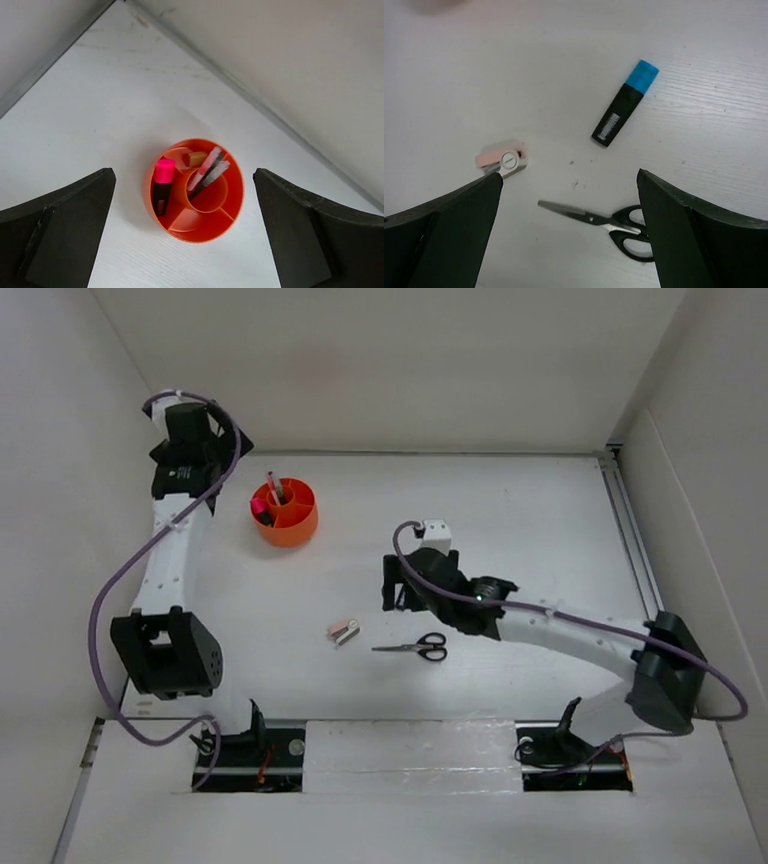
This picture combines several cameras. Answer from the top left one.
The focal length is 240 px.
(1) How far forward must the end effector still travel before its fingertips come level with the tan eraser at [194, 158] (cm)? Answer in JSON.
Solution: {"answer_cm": 15.0}
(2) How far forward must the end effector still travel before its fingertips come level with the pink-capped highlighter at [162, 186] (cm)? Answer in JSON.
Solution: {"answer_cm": 8.3}
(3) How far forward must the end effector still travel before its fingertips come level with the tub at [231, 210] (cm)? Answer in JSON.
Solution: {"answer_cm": 7.1}
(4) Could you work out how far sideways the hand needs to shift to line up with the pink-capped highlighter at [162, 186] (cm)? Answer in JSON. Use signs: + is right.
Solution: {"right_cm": -3.8}
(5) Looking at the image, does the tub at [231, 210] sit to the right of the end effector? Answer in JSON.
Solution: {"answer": true}
